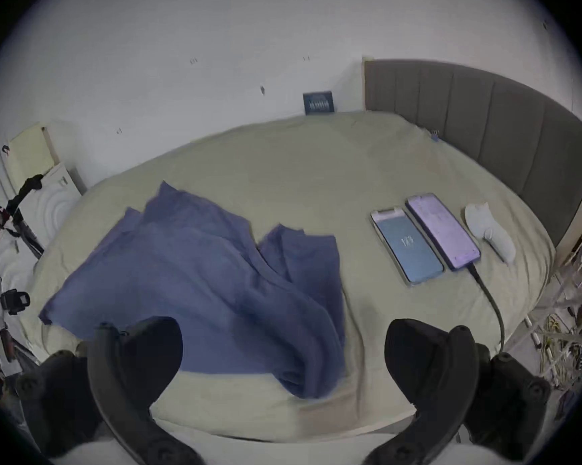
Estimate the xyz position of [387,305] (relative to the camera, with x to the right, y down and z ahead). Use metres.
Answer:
(0.121, 0.091, 0.208)

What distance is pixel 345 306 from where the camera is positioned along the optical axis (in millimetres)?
217

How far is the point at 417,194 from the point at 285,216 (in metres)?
0.263

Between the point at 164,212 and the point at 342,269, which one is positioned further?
the point at 164,212

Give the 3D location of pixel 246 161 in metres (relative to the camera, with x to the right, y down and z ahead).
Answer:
(-0.128, -0.203, 0.512)

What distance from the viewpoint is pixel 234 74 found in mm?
746

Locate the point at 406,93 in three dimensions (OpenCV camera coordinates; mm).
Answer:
(440, -521, 504)

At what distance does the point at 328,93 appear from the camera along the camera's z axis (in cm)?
90.6

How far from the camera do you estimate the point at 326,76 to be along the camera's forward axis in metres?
0.836

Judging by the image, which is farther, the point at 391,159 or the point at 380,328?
the point at 391,159

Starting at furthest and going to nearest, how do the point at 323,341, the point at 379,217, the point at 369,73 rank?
the point at 369,73, the point at 379,217, the point at 323,341

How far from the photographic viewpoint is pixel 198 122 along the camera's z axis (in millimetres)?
879

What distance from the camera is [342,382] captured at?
15.9 cm

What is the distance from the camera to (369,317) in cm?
20.3

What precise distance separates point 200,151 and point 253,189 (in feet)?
1.597

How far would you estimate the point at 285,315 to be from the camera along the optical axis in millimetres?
204

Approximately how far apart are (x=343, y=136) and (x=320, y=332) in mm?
554

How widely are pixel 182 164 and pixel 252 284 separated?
62.1 centimetres

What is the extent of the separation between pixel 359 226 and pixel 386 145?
1.054 ft

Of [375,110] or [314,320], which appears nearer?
[314,320]

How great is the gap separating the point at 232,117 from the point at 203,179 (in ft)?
2.173

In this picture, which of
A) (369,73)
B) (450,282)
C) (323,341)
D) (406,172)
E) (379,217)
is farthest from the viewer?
(369,73)

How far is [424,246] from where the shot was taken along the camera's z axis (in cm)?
24.6
